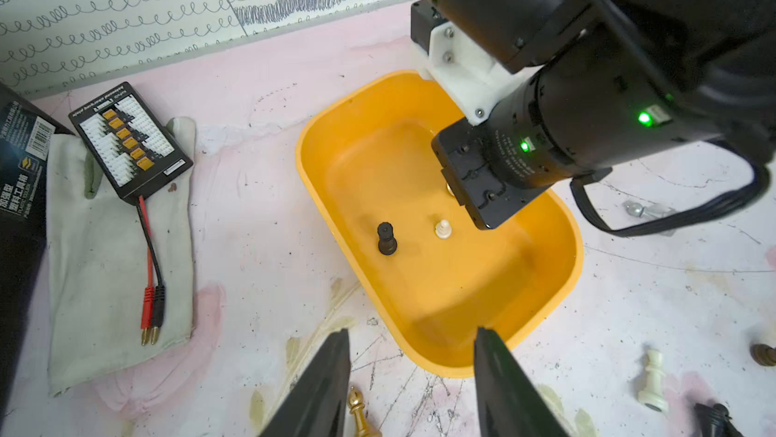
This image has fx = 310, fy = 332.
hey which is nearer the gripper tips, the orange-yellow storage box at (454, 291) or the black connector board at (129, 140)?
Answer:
The orange-yellow storage box.
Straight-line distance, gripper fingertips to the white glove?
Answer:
14 inches.
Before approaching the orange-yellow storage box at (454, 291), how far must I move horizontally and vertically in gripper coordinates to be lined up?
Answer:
2 inches right, 5 inches down.
